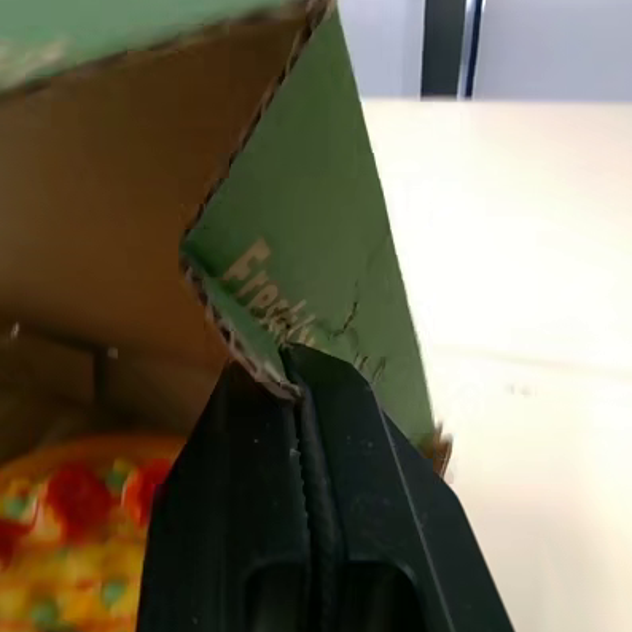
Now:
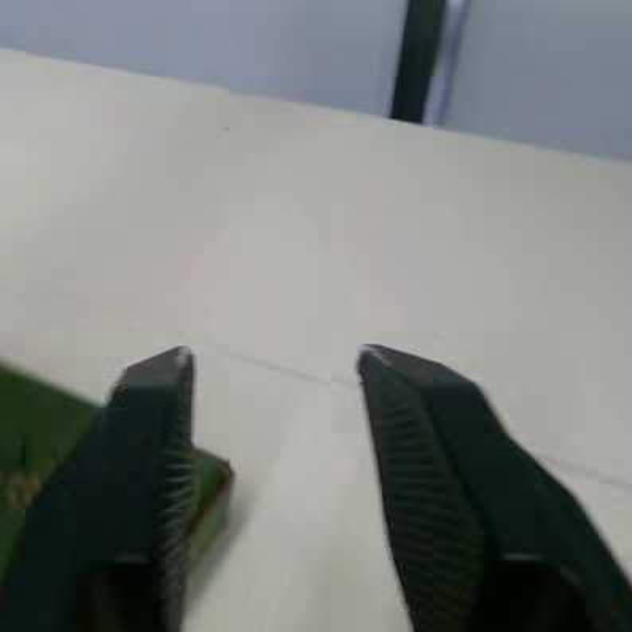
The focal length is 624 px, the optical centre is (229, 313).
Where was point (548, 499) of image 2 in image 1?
on the gripper
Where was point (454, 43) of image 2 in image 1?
[477, 34]
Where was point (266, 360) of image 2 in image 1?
hidden
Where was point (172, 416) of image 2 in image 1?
on the gripper
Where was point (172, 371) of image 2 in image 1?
on the gripper
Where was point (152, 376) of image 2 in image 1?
on the gripper
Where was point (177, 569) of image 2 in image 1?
on the gripper
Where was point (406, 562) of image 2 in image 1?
on the gripper
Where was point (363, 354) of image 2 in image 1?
on the gripper
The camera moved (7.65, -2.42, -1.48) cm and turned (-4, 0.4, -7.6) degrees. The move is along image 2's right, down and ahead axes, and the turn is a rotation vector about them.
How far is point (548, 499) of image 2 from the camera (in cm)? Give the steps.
Same point in image 1: it moves with the camera, so can't triangulate
Depth ~ 6.3 cm
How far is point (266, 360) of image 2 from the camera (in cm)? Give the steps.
Same point in image 1: hidden, so can't triangulate
Depth ~ 36.9 cm
